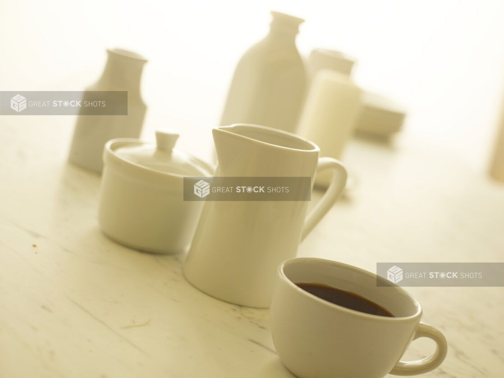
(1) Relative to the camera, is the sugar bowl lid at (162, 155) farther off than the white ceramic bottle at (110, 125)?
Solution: No
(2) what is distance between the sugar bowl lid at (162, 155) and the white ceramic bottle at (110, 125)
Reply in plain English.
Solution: I get 134 mm.
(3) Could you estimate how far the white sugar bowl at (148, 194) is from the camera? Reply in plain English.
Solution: 576 mm from the camera.
